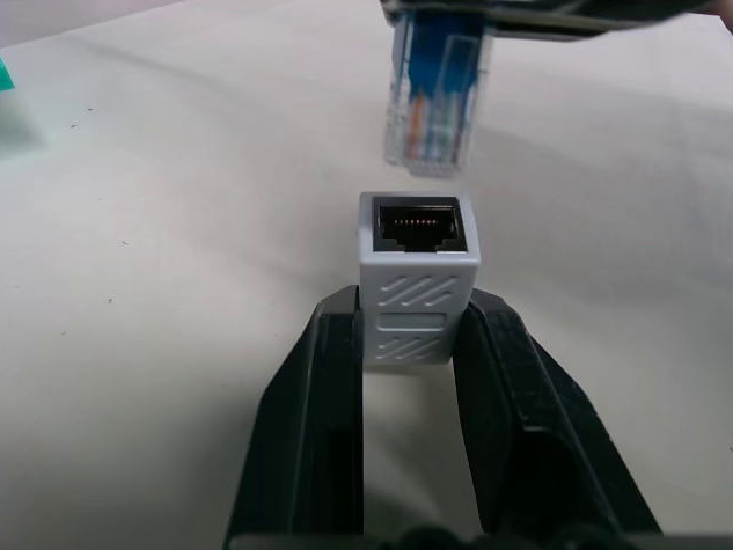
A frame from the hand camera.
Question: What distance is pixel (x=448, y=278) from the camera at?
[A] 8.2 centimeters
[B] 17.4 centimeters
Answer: [A] 8.2 centimeters

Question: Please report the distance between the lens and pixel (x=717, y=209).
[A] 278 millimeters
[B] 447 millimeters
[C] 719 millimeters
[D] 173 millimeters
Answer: [D] 173 millimeters

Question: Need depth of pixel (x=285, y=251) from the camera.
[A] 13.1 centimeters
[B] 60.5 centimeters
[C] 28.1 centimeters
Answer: [A] 13.1 centimeters

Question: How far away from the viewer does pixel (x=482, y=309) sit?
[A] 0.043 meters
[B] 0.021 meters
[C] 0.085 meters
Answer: [C] 0.085 meters

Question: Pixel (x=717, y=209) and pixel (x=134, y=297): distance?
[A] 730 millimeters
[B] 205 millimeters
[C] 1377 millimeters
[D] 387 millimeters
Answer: [B] 205 millimeters

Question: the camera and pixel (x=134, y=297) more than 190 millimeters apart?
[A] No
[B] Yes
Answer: [A] No

